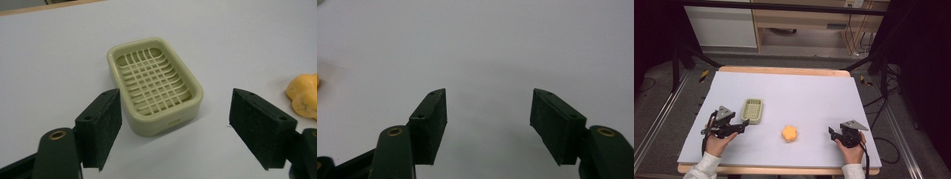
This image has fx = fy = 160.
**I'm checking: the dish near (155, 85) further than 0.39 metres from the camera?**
No

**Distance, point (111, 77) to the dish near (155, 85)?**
0.065 metres

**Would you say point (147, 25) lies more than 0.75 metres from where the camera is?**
No

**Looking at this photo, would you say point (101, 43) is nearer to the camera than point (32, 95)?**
No

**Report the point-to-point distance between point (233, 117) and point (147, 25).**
0.262 metres

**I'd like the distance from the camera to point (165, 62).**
0.224 metres

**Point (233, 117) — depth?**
0.095 metres

